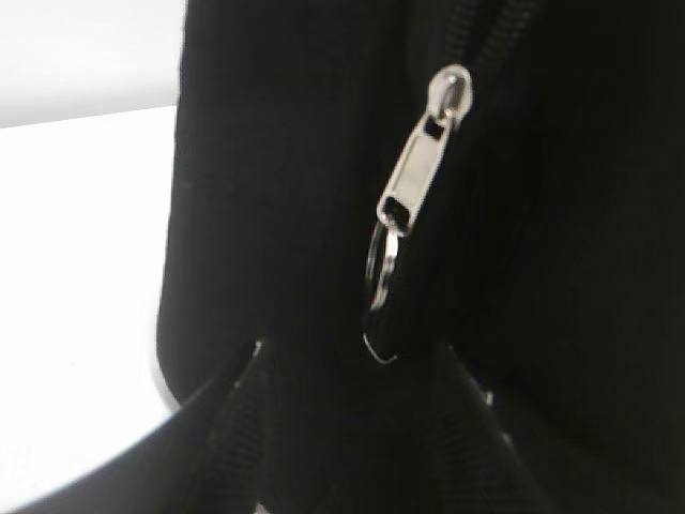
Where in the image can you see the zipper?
(417, 178)

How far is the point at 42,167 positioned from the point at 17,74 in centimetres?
11.4

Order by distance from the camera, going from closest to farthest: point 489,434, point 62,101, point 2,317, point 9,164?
point 489,434, point 2,317, point 9,164, point 62,101

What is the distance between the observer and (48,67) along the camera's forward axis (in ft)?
1.310

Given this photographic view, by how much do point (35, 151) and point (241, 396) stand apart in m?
0.319

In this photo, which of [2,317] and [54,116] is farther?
[54,116]

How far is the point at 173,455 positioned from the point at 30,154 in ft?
1.073

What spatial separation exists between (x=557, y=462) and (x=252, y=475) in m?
0.055

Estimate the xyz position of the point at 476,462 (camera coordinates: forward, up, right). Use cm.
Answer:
(8.6, -3.6, 2.1)

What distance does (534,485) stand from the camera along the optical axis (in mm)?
67

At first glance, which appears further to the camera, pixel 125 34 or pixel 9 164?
pixel 125 34

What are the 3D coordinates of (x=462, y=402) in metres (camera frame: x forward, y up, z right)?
(0.094, -0.028, 0.021)

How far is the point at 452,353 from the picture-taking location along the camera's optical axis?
0.107m

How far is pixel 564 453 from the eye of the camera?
7.5cm

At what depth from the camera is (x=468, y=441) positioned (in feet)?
0.299

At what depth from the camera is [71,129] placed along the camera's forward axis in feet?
1.216

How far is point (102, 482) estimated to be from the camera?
0.067 m

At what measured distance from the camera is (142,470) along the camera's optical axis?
2.74 inches
